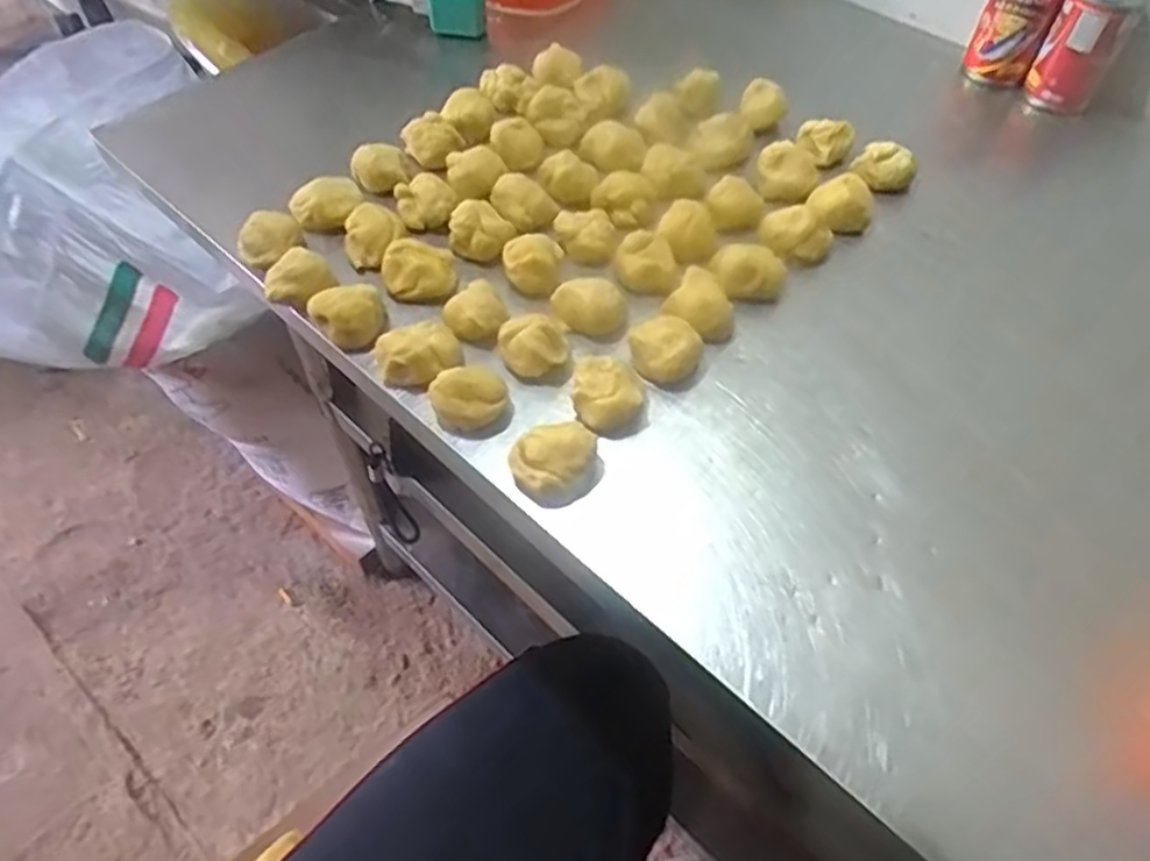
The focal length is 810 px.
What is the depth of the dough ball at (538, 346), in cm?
47.7
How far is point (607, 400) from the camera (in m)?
0.443
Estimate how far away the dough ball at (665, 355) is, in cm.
47.8
